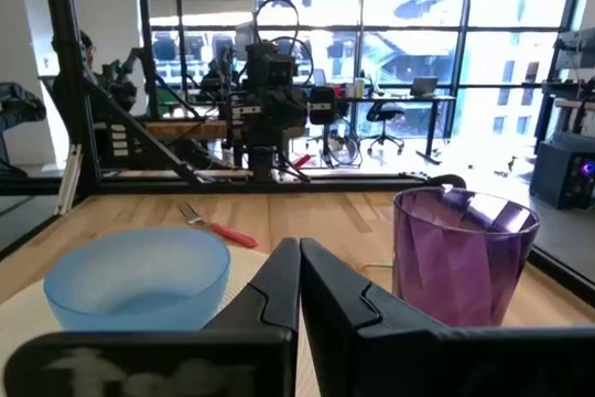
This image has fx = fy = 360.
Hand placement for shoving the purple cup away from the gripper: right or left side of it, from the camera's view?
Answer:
left
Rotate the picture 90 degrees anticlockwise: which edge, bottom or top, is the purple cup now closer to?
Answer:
top
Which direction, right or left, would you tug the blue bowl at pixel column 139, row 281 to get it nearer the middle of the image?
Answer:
right
